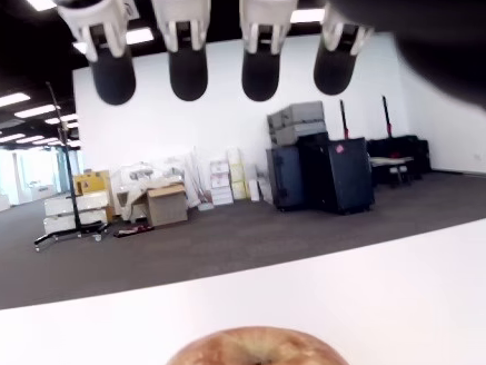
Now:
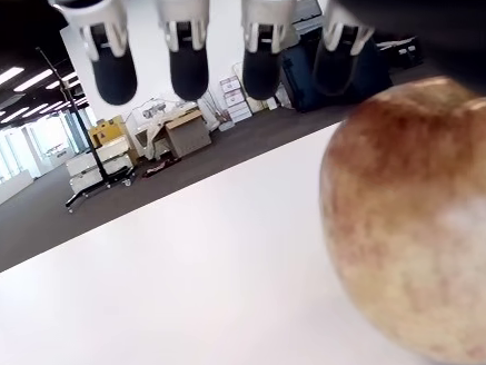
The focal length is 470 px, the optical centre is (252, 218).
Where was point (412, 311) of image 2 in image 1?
out of view
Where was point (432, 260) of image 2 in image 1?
out of view
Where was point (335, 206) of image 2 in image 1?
out of view
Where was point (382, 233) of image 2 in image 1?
out of view
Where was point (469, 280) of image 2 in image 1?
out of view
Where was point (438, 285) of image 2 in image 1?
out of view
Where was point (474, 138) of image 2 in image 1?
out of view
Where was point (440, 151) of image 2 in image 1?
out of view
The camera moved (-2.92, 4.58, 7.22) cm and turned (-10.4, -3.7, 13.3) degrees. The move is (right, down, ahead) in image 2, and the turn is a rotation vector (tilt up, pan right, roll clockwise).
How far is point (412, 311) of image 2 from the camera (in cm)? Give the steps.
Match in image 1: out of view, so can't triangulate
Estimated depth ≈ 8.7 cm
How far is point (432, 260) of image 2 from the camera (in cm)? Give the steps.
Match in image 1: out of view, so can't triangulate
Estimated depth ≈ 8.0 cm
